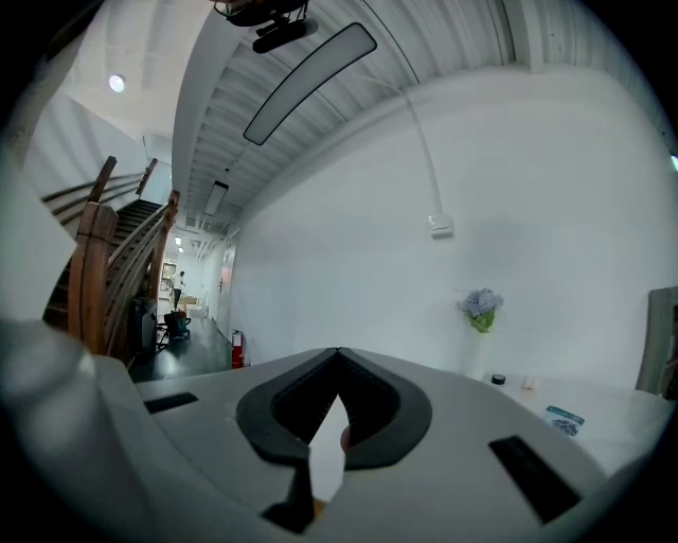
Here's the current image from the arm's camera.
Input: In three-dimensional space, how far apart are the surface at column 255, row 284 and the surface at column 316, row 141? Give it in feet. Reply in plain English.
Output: Best guess: 5.6 feet.
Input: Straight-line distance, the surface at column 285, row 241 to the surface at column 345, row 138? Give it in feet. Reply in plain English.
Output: The distance is about 3.4 feet.
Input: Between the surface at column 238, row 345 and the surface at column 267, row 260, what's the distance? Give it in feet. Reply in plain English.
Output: It comes to 3.6 feet.
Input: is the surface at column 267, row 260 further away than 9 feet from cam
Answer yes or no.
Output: No
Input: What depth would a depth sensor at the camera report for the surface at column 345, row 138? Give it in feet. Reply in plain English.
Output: It's roughly 3.7 feet from the lens.
